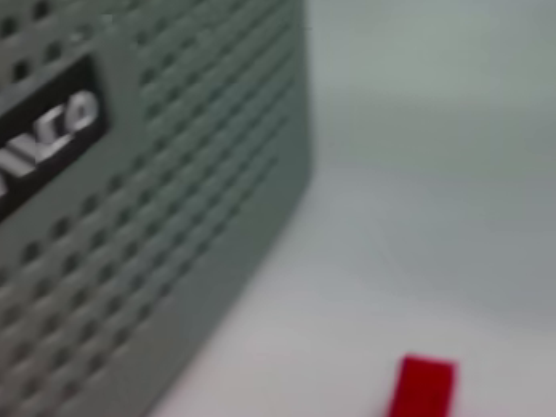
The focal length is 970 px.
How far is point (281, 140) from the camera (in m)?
0.328
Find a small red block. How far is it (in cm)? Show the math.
Position in the image: (419, 411)
Edges: (392, 401), (447, 414)
Size in pixels = √((447 − 392)² + (414 − 401)²) = 57 px
Real size ≈ 1.5 cm
Distance from the camera = focal length × real size ÷ size in pixels = 970 × 1.5 ÷ 57 = 25.5 cm
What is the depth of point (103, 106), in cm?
23.2
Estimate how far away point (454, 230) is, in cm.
35.2
